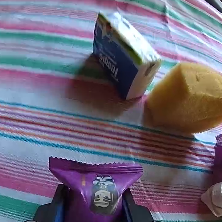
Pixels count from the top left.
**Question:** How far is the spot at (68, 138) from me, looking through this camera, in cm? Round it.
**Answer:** approximately 14 centimetres

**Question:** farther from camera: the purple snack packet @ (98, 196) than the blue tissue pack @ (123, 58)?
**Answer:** no

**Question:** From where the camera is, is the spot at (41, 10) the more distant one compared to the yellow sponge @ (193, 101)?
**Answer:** yes

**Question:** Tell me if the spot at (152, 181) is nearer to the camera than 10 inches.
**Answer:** yes

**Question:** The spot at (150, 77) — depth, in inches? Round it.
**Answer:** approximately 6 inches

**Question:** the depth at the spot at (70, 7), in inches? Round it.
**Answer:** approximately 10 inches

